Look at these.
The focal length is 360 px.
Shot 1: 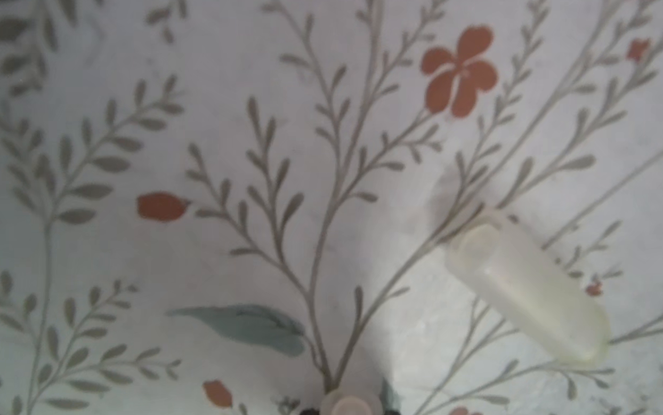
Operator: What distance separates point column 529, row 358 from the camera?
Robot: 3.5 in
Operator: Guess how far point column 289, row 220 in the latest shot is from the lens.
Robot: 3.0 in
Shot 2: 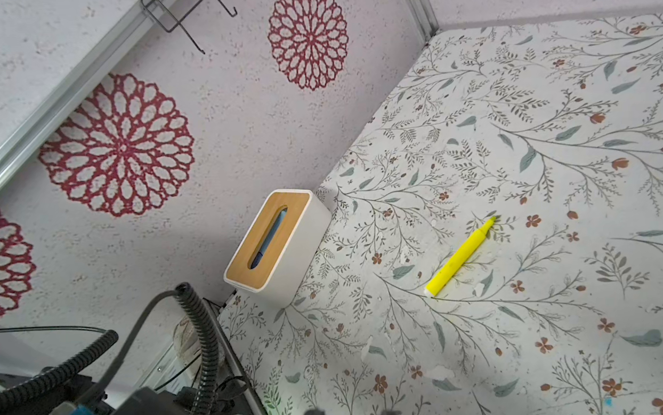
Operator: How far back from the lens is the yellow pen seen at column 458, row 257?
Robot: 16.5 in
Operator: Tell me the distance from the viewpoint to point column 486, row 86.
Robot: 22.6 in
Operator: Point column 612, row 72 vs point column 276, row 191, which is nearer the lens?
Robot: Point column 612, row 72
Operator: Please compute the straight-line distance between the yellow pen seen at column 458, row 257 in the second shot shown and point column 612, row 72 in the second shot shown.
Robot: 12.0 in
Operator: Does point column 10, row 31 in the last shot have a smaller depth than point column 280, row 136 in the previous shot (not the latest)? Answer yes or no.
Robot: No
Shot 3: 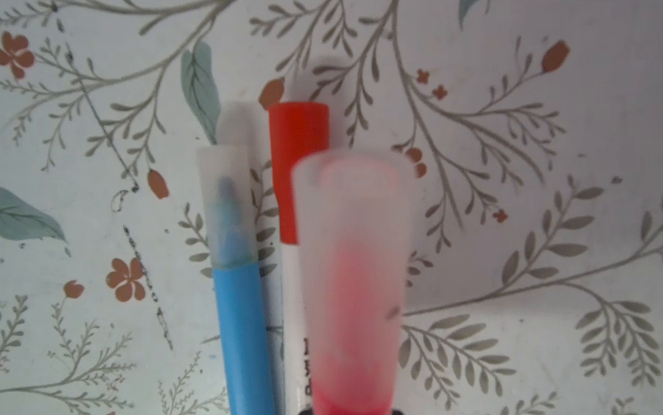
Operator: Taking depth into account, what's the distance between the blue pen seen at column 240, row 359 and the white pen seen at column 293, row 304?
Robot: 1.1 in
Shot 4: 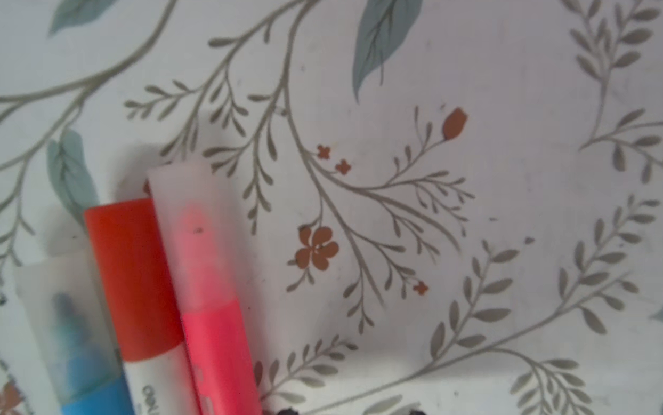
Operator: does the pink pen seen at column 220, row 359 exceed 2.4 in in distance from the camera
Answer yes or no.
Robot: Yes
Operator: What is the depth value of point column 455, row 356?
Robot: 4.1 in
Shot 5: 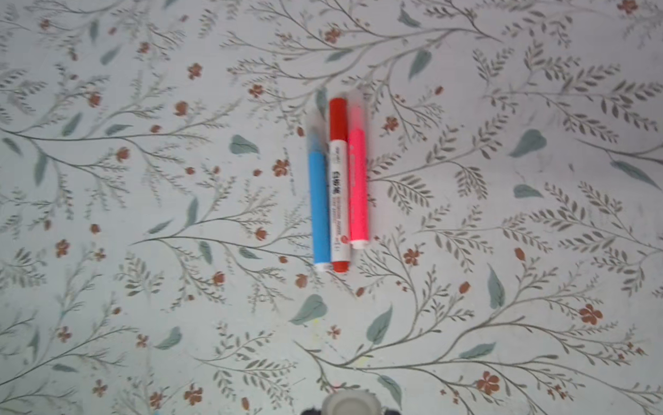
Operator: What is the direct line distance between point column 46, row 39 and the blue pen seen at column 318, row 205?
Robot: 15.2 in
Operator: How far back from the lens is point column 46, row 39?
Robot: 17.4 in
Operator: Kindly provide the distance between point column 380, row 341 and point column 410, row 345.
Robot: 0.9 in
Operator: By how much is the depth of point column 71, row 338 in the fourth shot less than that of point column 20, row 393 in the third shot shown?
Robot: 2.0 in
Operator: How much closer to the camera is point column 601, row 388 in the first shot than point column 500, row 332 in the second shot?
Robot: 10.3 in
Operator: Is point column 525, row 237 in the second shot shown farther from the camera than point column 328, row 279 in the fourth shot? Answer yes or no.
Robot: Yes
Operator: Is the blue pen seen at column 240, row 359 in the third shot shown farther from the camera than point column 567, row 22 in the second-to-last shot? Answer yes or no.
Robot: Yes
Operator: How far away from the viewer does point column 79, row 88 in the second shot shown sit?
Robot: 20.3 in
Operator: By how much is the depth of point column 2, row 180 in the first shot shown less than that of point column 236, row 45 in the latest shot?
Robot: 12.0 in
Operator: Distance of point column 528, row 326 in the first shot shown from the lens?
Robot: 3.1 in
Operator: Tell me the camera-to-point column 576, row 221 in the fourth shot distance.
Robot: 3.9 in
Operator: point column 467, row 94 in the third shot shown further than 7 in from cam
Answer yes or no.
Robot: No
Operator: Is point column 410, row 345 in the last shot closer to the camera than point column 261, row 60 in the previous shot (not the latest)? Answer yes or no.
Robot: No
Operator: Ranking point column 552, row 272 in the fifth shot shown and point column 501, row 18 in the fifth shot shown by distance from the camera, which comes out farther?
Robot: Point column 501, row 18 in the fifth shot shown
